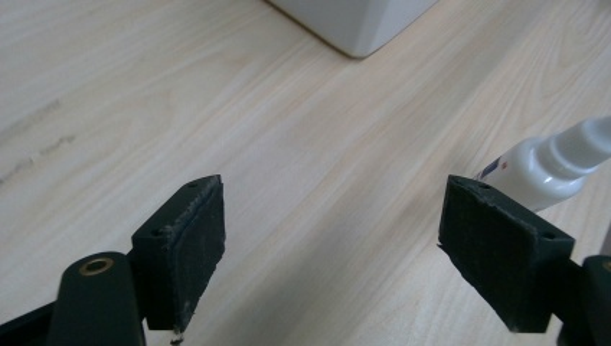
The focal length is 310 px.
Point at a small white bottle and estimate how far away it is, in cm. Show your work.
Pixel: (554, 163)
Endpoints: (540, 137), (561, 201)
Size in pixels = √((561 − 540)² + (201 − 137)²) = 67 px
Real size ≈ 2.9 cm
Depth = focal length × real size ÷ size in pixels = 310 × 2.9 ÷ 67 = 13.4 cm
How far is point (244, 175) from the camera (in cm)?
17.3
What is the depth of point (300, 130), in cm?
19.0
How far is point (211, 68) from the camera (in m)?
0.20
